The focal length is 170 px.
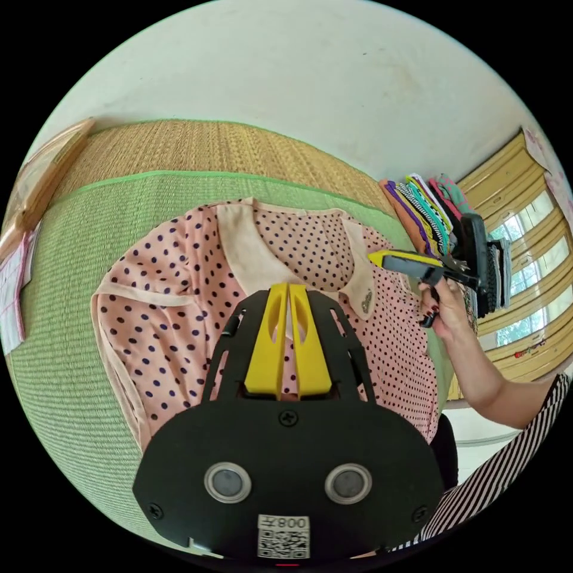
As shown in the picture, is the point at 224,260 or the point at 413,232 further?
the point at 413,232

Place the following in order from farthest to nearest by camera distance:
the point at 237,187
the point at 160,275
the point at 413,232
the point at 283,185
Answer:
the point at 413,232 → the point at 283,185 → the point at 237,187 → the point at 160,275

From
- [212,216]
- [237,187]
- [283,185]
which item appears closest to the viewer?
[212,216]

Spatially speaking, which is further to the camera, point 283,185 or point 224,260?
point 283,185

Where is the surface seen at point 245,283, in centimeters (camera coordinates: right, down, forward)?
(-5.8, -1.0, 21.1)

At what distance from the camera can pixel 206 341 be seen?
0.539 feet

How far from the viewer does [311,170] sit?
16.90 inches

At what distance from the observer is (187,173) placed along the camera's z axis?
0.225m

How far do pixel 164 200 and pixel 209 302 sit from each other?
186mm

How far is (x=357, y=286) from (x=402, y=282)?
22.1 cm

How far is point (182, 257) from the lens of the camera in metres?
0.166

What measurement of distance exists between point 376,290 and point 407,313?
0.137m

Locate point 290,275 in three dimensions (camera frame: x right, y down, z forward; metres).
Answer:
(0.001, -0.023, 0.241)

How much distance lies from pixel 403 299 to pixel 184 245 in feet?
1.601

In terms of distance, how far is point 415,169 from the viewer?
2.426 feet

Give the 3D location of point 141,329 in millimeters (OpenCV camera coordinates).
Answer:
(-161, 41, 137)

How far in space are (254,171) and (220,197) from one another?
0.129m

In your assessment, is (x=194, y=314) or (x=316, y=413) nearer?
(x=316, y=413)

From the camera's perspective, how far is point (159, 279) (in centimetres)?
14.9

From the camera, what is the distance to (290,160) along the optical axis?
1.300ft

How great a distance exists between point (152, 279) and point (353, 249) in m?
0.379

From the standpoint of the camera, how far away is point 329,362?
7.1 cm

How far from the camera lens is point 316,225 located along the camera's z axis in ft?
1.090
